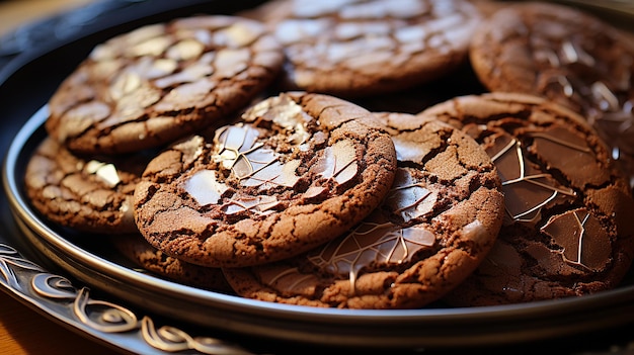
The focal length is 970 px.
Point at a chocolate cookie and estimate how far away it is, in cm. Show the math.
Location: (399, 231)
Edges: (249, 297), (494, 166)
Apparent span = sqrt((494 - 249)**2 + (297 - 166)**2) = 278 px
True span ~ 8.2 cm
Distance from the camera = focal length * true span / apparent span = 970 * 8.2 / 278 = 28.6 cm
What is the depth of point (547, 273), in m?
0.293
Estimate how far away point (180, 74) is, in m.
0.355
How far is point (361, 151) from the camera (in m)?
0.301
